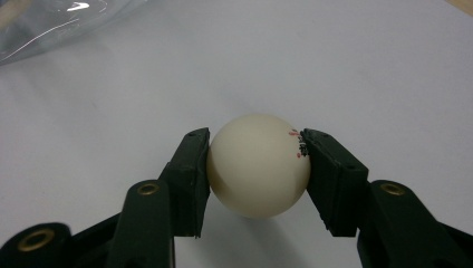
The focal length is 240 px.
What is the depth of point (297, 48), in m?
0.187
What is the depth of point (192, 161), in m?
0.075
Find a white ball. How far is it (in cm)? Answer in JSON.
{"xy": [258, 163], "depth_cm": 7.4}
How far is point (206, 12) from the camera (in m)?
0.196
